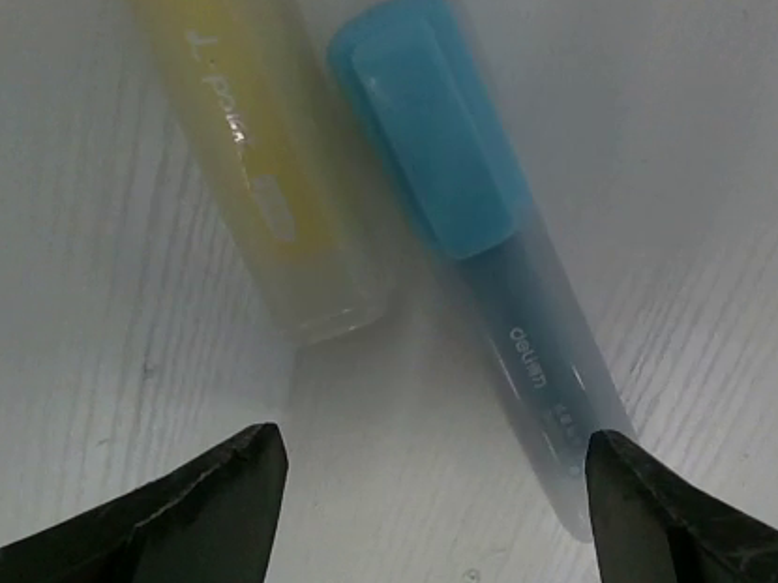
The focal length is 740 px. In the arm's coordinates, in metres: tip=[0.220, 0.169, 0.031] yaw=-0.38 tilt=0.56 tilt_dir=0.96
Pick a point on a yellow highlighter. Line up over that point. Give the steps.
Yellow highlighter: at (239, 111)
Where the gripper would land: (423, 408)
Gap right in the image ≈ -0.033 m
Gap up in the image ≈ 0.064 m
Image right, in the arm's axes = (cos(yaw), sin(yaw)) = (cos(-0.38), sin(-0.38)) = (0.929, -0.371)
Image up, in the arm's axes = (-sin(yaw), cos(yaw)) = (0.371, 0.929)
Move = gap right * image right + gap up * image up = -0.033 * (0.929, -0.371) + 0.064 * (0.371, 0.929) = (-0.007, 0.072) m
Target = tip + move = (0.220, 0.169) + (-0.007, 0.072) = (0.213, 0.241) m
Distance to move = sqrt((-0.007)^2 + 0.072^2) = 0.072 m
Lined up before the move (within 0.02 m)? 0.072 >= 0.02, so no
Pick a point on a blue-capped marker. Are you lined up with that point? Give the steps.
Blue-capped marker: at (473, 261)
Where the gripper would land: (423, 408)
Gap right in the image ≈ 0.010 m
Gap up in the image ≈ 0.034 m
Image right, in the arm's axes = (cos(yaw), sin(yaw)) = (cos(-0.38), sin(-0.38)) = (0.929, -0.371)
Image up, in the arm's axes = (-sin(yaw), cos(yaw)) = (0.371, 0.929)
Move = gap right * image right + gap up * image up = 0.010 * (0.929, -0.371) + 0.034 * (0.371, 0.929) = (0.022, 0.028) m
Target = tip + move = (0.220, 0.169) + (0.022, 0.028) = (0.242, 0.197) m
Distance to move = sqrt(0.022^2 + 0.028^2) = 0.036 m
Lined up (within 0.02 m)? 0.036 >= 0.02, so no
